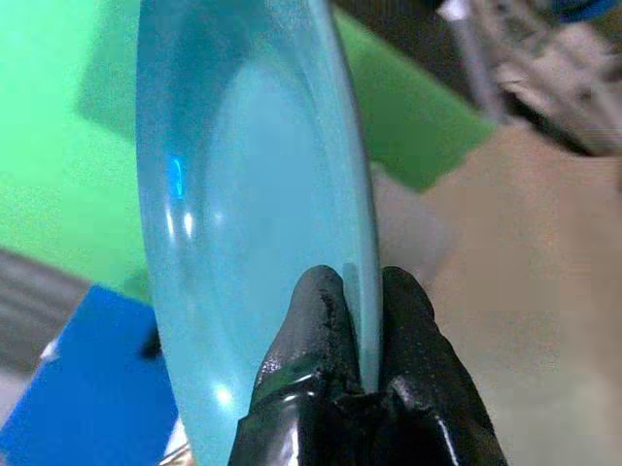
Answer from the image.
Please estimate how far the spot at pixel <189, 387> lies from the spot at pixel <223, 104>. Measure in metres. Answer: 0.137 m
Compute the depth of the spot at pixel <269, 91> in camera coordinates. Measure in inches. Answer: 4.9 in, roughly.
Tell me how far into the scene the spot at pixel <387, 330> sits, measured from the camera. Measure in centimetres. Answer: The spot at pixel <387, 330> sits about 6.8 cm away.
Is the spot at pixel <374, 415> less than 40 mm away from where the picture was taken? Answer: no
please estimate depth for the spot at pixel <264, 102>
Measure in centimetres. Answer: The depth is 13.0 cm.
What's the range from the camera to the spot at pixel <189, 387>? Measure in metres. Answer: Looks like 0.195 m.
